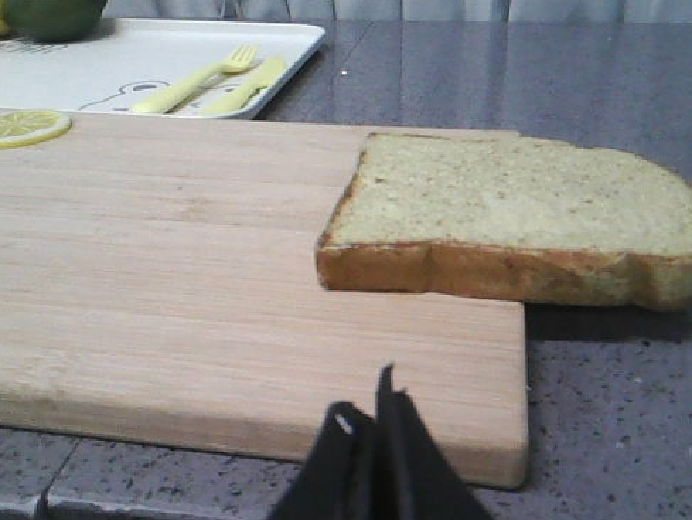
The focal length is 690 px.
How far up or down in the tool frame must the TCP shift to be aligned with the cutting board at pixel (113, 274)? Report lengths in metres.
down by 0.027 m
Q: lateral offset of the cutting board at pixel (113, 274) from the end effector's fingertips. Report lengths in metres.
left by 0.098 m
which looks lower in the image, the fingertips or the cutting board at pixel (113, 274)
the fingertips
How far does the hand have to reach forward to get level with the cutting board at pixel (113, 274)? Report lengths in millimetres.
149 mm
